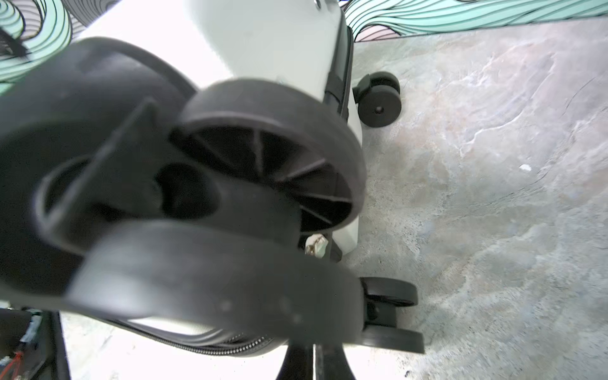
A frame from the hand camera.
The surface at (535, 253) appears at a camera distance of 180 millimetres.
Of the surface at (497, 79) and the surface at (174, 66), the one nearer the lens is the surface at (174, 66).
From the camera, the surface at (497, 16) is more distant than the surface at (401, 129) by 49 millimetres.
